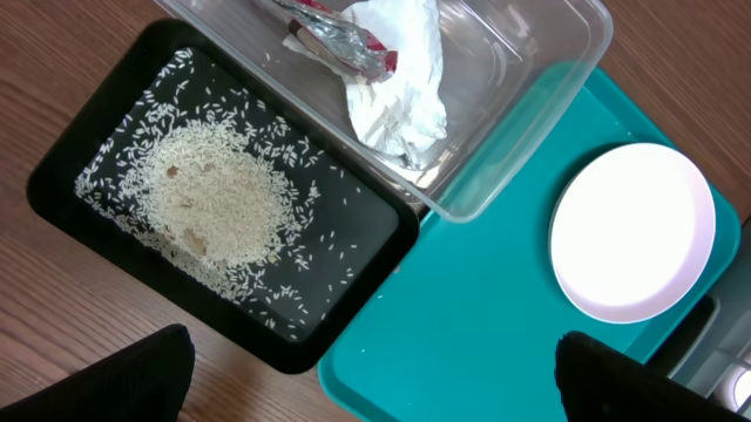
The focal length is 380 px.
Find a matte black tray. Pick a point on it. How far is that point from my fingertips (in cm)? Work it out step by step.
Where the fingertips would meet: at (373, 347), depth ≈ 9.5 cm
Matte black tray: at (360, 223), depth ≈ 36.4 cm
Ahead = object depth − fingertip depth = 36.4 − 9.5 = 26.9 cm
Right of the fingertips ≈ -1.5 cm
Down from the fingertips ≈ -2.3 cm
Total distance = √(ahead² + right² + down²) = √(26.9² + (-1.5)² + (-2.3)²) = 27.0 cm
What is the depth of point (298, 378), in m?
0.382
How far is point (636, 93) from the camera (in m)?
0.386
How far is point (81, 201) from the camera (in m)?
0.328
